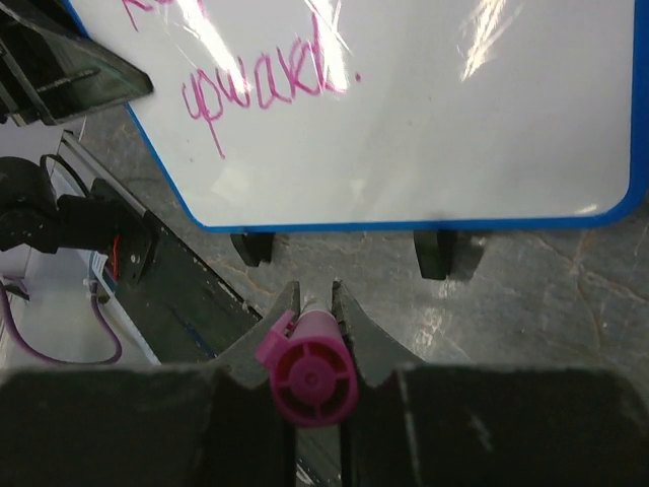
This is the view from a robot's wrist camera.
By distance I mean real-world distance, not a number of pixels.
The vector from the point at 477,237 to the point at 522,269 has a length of 1.1 in.
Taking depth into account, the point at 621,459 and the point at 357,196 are 8.0 in apart.
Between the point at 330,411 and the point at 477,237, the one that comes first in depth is the point at 330,411.
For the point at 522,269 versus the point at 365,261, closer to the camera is the point at 522,269.
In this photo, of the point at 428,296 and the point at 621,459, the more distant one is the point at 428,296.
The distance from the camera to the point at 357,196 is 9.0 in.
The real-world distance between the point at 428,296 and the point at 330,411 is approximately 6.8 in.
